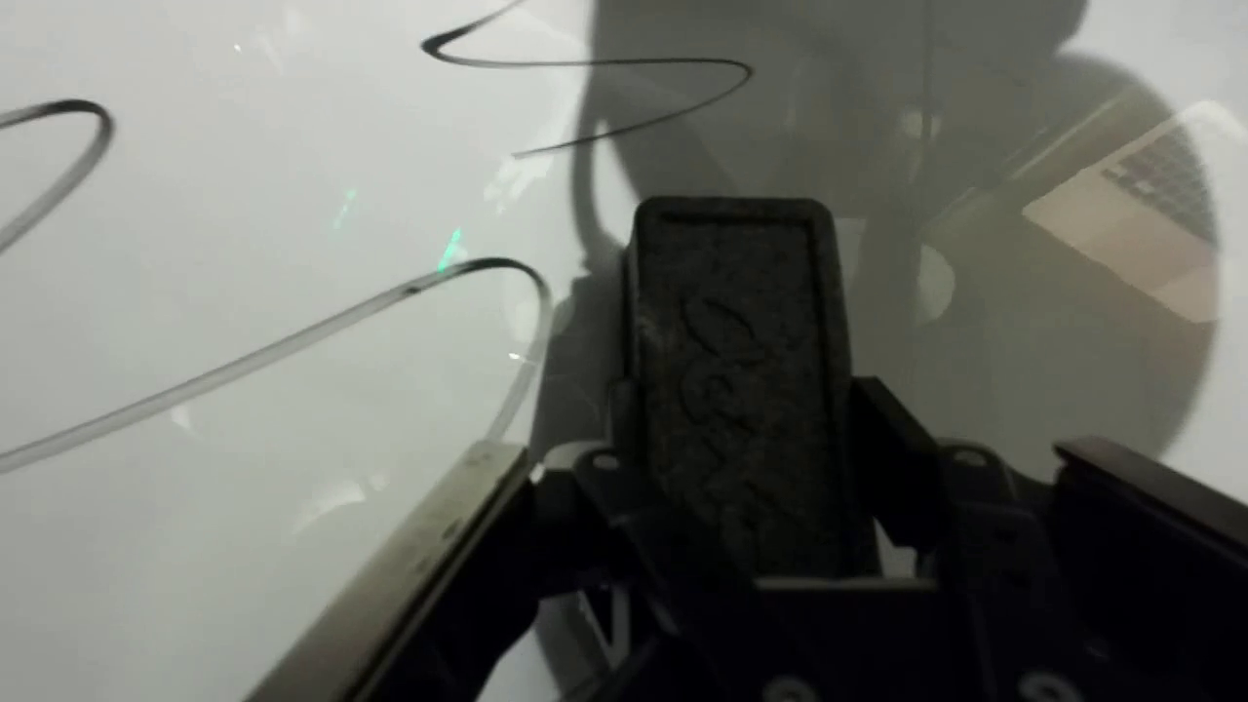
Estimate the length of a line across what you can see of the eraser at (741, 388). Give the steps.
Real size ≈ 5.0 cm
Opposite edges: (626, 404), (851, 374)
Size in the image = sqrt((851 - 626)^2 + (404 - 374)^2) = 227 px
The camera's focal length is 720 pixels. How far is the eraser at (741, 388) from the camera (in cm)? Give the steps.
Depth = focal length * real size / size in the image = 720 * 5.0 / 227 = 15.9 cm
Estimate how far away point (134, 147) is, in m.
0.19
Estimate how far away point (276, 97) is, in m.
0.20
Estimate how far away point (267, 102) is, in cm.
19.9
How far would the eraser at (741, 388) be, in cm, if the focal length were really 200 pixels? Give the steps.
Depth = focal length * real size / size in the image = 200 * 5.0 / 227 = 4.4 cm
